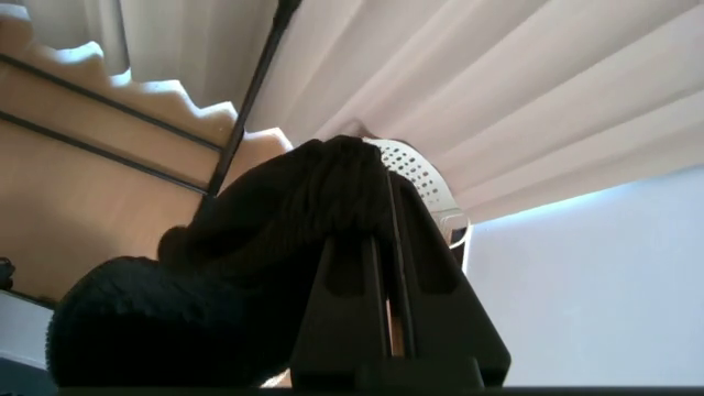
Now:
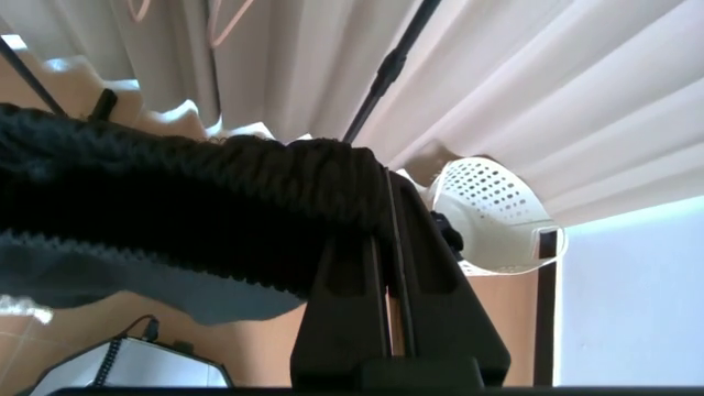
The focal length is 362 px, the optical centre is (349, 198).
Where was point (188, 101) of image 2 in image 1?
[92, 43]
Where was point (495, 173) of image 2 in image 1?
[412, 160]
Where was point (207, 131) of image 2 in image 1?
[113, 78]
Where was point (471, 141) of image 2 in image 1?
[387, 122]
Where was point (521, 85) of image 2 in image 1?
[434, 63]
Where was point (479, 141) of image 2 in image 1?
[395, 123]
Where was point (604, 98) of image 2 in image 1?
[505, 84]
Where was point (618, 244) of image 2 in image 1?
[516, 239]
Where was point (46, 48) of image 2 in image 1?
out of view
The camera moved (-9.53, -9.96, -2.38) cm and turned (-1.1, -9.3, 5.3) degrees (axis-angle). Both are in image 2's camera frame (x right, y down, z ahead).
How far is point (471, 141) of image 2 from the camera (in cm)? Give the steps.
In image 1: (387, 122)
Lens distortion: small
With the camera's turn undone = (387, 122) rotated by (1.1, 9.3, -5.3) degrees = (440, 106)
Shift in y = 106 - 141 = -35 px
Pixels from centre = 106 - 198 = -92 px
Depth = (focal length × move down - pixels from centre × move ahead) / shift = (362 × (-9.96) - (-92) × (-2.38)) / (-35) = (-3605.52 - 218.96) / (-35) = -3824.48 / (-35) = 109.3 cm
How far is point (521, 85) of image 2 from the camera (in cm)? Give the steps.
In image 1: (434, 63)
Lens distortion: small
With the camera's turn undone = (434, 63) rotated by (1.1, 9.3, -5.3) degrees = (486, 37)
Shift in y = 37 - 85 = -48 px
Pixels from centre = 37 - 198 = -161 px
Depth = (focal length × move down - pixels from centre × move ahead) / shift = (362 × (-9.96) - (-161) × (-2.38)) / (-48) = (-3605.52 - 383.18) / (-48) = -3988.7 / (-48) = 83.1 cm
